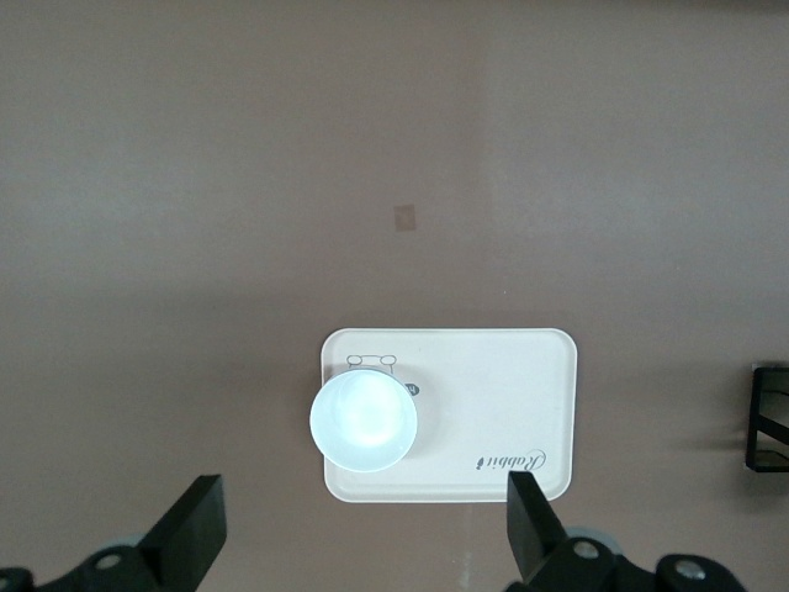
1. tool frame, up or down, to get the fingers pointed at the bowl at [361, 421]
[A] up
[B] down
B
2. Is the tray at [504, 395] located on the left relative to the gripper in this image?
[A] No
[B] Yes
A
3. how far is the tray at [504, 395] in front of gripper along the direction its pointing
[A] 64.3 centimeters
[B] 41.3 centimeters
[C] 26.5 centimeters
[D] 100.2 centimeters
B
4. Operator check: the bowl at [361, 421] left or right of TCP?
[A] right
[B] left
B
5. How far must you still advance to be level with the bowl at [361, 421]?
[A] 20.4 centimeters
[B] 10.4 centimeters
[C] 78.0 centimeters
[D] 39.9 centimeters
D
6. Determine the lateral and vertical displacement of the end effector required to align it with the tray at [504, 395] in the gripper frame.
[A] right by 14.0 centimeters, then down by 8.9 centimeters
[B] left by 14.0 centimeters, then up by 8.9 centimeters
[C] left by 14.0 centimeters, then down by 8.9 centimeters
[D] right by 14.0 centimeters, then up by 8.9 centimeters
A
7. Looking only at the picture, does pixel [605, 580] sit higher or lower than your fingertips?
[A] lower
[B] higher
A
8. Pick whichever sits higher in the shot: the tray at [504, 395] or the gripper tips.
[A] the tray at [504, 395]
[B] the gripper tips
A
